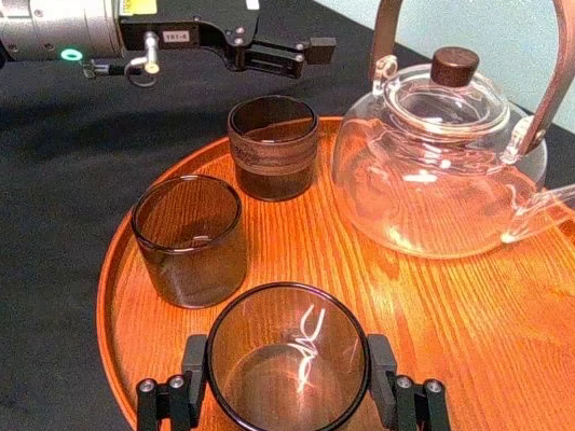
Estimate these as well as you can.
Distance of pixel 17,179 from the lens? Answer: about 0.375 meters
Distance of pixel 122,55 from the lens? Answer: about 0.307 meters
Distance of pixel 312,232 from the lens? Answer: about 0.321 meters
